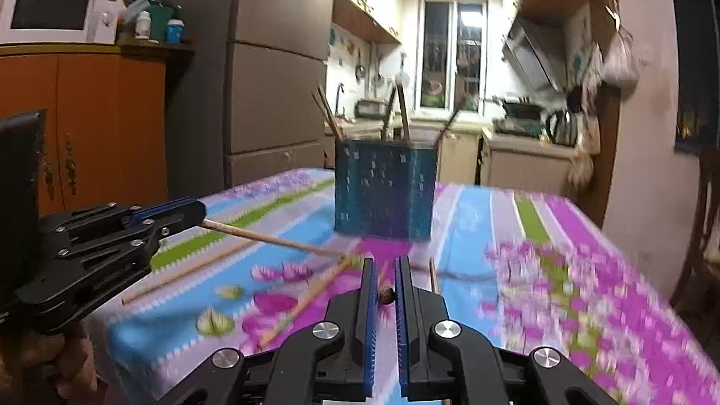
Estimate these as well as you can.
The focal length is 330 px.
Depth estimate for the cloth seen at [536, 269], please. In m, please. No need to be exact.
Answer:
0.37 m
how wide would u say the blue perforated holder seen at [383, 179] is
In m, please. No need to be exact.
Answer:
0.14 m
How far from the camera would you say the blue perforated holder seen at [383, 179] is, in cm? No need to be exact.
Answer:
45 cm
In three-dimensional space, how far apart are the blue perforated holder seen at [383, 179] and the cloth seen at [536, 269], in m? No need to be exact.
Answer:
0.24 m
